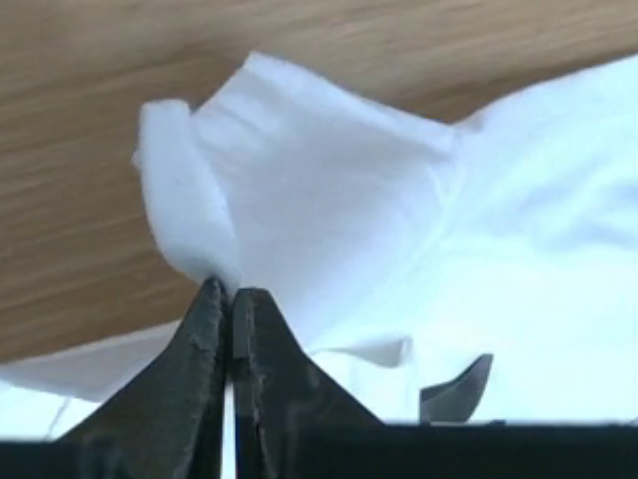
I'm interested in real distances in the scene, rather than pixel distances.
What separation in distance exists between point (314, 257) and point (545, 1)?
150 mm

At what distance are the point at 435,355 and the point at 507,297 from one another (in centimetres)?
4.3

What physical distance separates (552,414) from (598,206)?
10.2 centimetres

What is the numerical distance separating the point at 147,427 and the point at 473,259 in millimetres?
307

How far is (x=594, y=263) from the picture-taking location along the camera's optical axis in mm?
400

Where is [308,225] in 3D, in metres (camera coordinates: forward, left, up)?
(0.335, 0.005, 0.006)

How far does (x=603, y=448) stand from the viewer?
3.6 centimetres

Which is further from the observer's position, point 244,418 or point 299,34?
point 299,34

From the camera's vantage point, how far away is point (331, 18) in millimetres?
327

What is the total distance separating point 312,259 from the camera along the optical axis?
337 mm

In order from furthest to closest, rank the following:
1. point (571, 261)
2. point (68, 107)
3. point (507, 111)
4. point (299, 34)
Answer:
1. point (571, 261)
2. point (507, 111)
3. point (299, 34)
4. point (68, 107)

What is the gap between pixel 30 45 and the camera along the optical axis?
28.9cm

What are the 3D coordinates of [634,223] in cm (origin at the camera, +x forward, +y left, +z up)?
(40.4, -14.8, 0.8)

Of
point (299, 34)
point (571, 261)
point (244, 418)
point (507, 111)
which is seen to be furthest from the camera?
point (571, 261)

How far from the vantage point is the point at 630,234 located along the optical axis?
15.91 inches

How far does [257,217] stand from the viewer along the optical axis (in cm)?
33.0

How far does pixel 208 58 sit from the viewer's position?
1.027 feet

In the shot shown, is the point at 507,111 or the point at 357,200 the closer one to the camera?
the point at 357,200

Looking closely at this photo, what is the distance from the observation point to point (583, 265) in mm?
398

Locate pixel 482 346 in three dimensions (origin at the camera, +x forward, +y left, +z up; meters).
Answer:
(0.387, -0.073, -0.048)

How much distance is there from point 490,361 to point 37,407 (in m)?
0.201

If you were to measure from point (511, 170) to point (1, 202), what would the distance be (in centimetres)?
21.5
